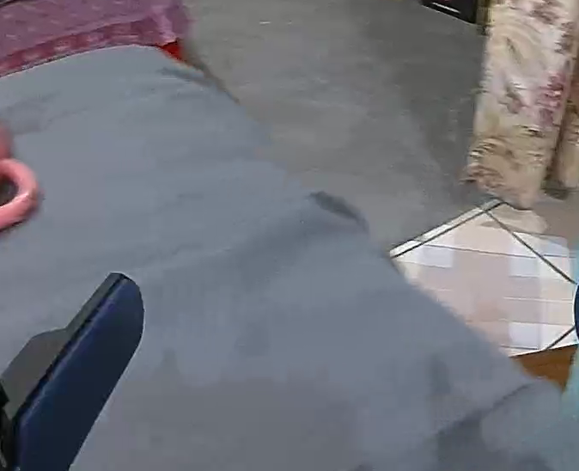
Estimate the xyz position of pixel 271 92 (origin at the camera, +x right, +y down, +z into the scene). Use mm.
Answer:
(-53, -383, 1395)

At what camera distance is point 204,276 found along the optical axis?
0.242 m

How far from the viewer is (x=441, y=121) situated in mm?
1230

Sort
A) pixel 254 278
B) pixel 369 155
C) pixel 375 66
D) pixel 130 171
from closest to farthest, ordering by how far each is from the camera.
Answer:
pixel 254 278
pixel 130 171
pixel 369 155
pixel 375 66

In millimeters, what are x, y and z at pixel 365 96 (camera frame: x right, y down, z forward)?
(198, -362, 1345)

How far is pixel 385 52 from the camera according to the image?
154.4cm

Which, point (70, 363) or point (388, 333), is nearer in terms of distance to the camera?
point (70, 363)

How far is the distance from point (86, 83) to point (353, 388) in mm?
315

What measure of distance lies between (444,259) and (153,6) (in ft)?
2.588

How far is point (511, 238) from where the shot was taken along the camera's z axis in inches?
36.53

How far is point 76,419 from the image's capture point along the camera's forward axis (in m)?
0.087

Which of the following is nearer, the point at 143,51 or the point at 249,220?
the point at 249,220

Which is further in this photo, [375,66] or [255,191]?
[375,66]

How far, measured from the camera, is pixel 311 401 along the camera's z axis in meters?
0.197

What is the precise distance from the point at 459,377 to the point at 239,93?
4.263ft

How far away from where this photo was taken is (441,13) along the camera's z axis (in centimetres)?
178.8

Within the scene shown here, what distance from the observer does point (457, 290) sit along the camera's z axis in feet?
2.816

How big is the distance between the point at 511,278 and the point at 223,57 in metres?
1.136

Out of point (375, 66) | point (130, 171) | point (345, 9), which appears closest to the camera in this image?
point (130, 171)

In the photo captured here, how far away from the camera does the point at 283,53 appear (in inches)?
62.39

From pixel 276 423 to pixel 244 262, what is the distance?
82 mm

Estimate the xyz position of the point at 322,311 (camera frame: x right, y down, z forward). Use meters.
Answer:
(0.014, 0.033, 0.229)

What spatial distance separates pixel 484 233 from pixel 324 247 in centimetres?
76.7
